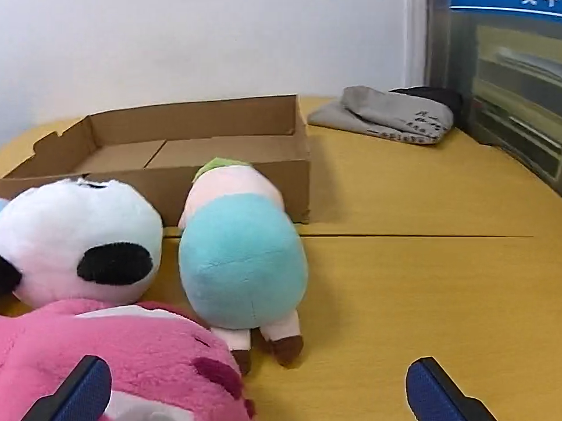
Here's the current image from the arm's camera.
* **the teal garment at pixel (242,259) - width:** 9cm.
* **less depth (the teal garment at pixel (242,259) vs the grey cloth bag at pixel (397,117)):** The teal garment.
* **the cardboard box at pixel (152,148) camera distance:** 66cm.
